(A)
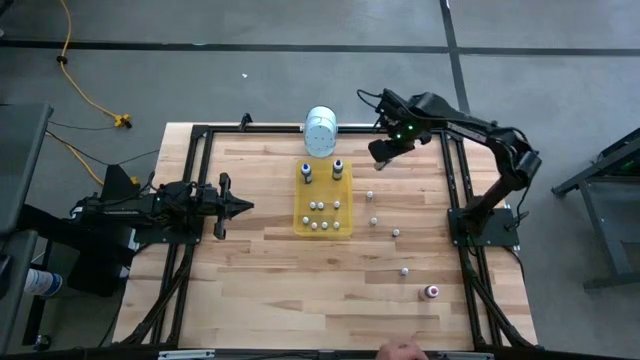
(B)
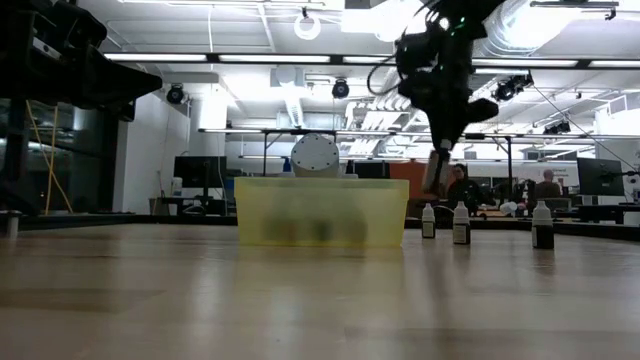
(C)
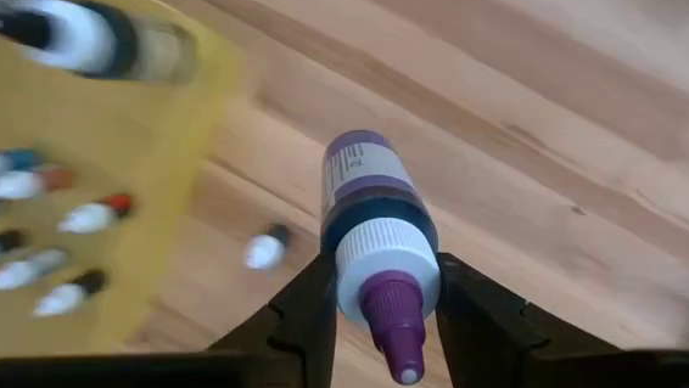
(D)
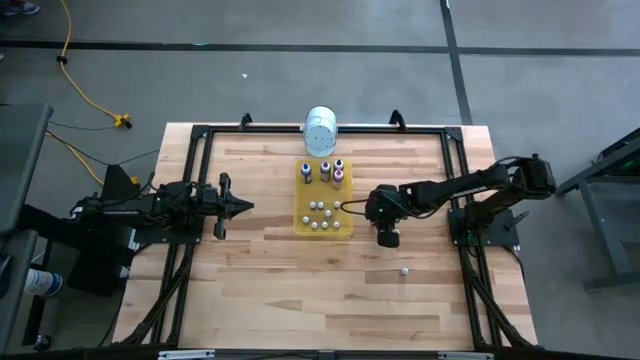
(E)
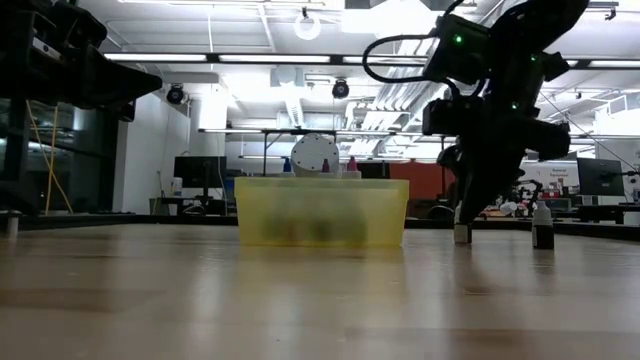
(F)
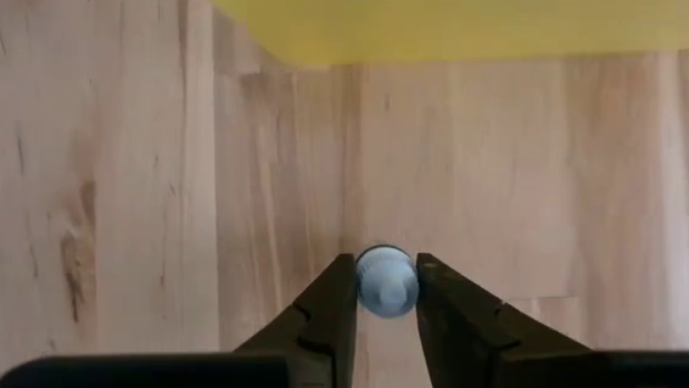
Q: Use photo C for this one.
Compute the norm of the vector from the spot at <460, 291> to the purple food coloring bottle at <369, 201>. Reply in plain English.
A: They're about 42 millimetres apart.
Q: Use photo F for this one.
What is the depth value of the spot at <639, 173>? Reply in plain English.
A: About 146 millimetres from the camera.
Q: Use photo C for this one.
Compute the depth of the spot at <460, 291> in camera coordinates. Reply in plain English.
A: Looks like 80 millimetres.
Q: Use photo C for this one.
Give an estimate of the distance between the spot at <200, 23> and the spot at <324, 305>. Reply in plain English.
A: ~225 millimetres
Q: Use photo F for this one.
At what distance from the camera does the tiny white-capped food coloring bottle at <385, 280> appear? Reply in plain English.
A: Looks like 97 millimetres.
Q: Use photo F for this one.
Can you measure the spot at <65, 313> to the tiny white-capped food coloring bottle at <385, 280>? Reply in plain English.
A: My estimate is 123 millimetres.
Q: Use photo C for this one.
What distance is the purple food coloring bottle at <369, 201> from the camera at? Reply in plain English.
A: It's roughly 114 millimetres from the lens.
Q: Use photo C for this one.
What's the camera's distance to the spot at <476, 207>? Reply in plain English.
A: Maybe 246 millimetres.
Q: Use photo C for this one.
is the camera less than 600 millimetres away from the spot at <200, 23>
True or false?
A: true
